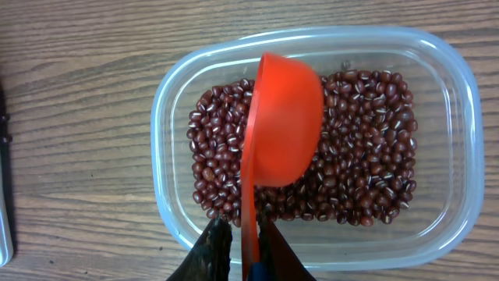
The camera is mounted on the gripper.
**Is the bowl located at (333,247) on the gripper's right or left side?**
My answer: right.

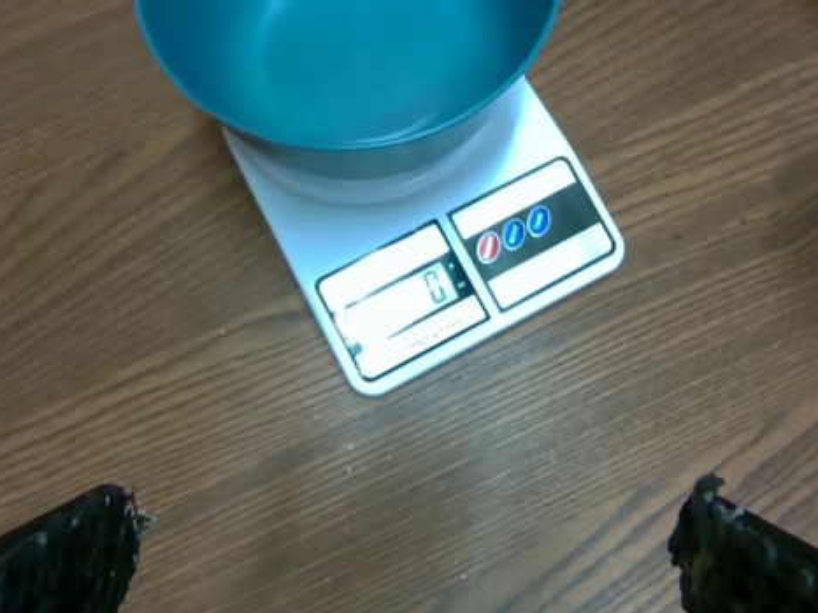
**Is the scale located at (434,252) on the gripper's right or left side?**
My answer: right.

